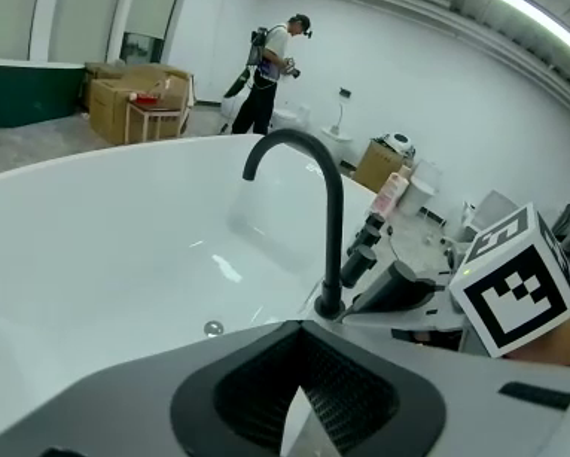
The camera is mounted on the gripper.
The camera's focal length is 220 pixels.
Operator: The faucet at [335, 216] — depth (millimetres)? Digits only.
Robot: 314
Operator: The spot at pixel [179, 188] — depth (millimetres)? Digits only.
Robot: 815
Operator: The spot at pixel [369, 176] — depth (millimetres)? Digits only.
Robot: 2614
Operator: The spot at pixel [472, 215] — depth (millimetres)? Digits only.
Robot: 1921
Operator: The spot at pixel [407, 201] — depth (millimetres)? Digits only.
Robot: 2726
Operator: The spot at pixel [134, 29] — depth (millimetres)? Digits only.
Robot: 2017
